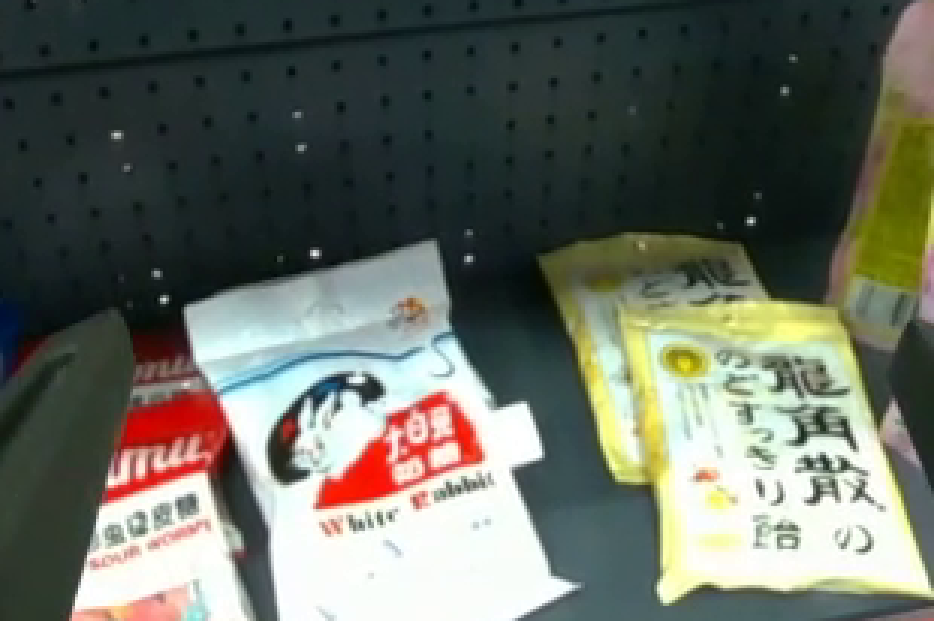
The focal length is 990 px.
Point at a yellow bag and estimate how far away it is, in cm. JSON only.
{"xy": [784, 516], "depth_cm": 48.5}
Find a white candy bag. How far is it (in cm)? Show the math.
Position in the image: (369, 426)
Endpoints: (261, 503), (492, 409)
Size in the image = sqrt((492 - 261)^2 + (503 - 409)^2) = 249 px
Actual size ≈ 12.5 cm
Distance = focal length * actual size / size in the image = 990 * 12.5 / 249 = 49.7 cm
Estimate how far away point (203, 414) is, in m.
0.503
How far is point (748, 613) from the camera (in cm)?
47.2
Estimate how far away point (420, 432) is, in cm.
49.4
